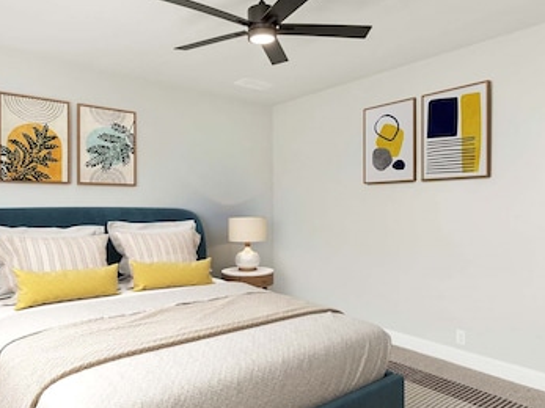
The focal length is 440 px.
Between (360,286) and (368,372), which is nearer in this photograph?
(368,372)

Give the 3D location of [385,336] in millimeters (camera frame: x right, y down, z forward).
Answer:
(620, 732, 2434)

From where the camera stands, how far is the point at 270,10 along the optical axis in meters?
2.18

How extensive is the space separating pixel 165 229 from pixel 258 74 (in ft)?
5.50

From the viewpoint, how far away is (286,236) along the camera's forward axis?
513 centimetres

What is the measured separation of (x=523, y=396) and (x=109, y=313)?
108 inches

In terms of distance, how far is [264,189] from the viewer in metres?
5.20

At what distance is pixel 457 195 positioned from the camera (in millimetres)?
3565

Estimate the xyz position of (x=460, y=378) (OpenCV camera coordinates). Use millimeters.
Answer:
(1381, 1288, 3265)

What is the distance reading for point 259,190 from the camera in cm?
514

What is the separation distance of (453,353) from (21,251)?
11.1ft

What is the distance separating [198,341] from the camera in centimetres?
203

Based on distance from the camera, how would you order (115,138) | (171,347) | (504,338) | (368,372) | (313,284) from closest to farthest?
(171,347) < (368,372) < (504,338) < (115,138) < (313,284)

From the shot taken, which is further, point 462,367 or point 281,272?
point 281,272

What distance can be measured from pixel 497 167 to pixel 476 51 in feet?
3.00

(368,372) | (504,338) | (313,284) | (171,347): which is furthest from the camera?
(313,284)

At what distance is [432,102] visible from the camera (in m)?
3.68

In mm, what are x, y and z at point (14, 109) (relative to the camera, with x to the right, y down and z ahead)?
(-2080, -765, 3462)

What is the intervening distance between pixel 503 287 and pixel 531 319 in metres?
0.27

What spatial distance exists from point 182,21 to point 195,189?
1956 millimetres

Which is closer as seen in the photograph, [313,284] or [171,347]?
[171,347]

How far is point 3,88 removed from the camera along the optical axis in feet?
11.2

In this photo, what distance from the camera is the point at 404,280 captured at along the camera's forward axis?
3957 millimetres
